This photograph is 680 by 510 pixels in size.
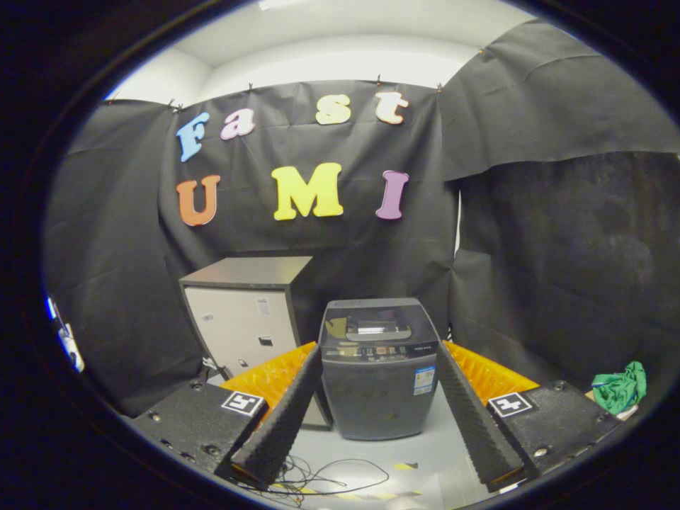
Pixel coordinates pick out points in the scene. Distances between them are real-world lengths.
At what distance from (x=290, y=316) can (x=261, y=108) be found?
125.8 centimetres

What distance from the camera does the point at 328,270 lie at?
1.23 meters

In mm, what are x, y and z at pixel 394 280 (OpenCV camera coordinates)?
(306, 168, 1252)

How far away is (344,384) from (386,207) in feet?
3.17

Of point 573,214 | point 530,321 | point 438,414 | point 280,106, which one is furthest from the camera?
point 280,106

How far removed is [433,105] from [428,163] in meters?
0.46

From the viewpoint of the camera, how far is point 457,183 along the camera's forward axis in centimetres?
105.0

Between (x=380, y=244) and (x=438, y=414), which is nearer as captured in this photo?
(x=438, y=414)

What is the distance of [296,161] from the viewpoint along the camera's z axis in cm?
108.0

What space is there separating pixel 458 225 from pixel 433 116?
76.0 cm

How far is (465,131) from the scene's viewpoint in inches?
29.68

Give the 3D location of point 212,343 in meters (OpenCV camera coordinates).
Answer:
(-0.458, 0.336, 0.638)

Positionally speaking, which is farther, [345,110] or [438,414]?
[345,110]

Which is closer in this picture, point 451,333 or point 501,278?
point 501,278

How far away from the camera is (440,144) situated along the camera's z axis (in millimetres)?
1028

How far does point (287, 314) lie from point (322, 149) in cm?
94.0

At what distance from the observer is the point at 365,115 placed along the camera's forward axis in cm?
102.2

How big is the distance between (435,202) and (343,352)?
3.107 feet

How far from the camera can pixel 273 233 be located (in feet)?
3.84

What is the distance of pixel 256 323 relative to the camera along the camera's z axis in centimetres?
60.8

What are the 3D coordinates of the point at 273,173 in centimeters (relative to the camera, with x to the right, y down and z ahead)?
(-36.6, -47.5, 108.6)

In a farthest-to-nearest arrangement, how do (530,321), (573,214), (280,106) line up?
(280,106) > (530,321) > (573,214)

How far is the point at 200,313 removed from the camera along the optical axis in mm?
608
